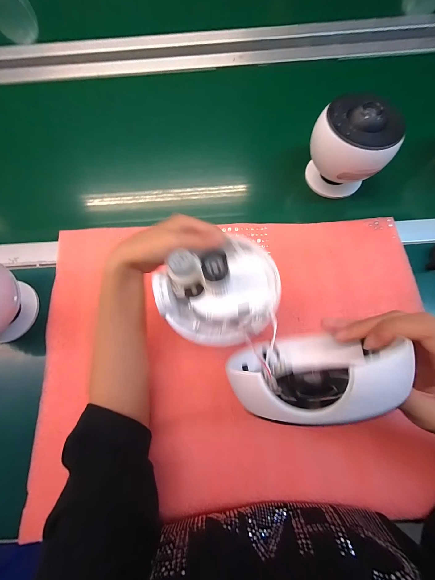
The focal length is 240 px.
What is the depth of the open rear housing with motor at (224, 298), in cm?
22.5
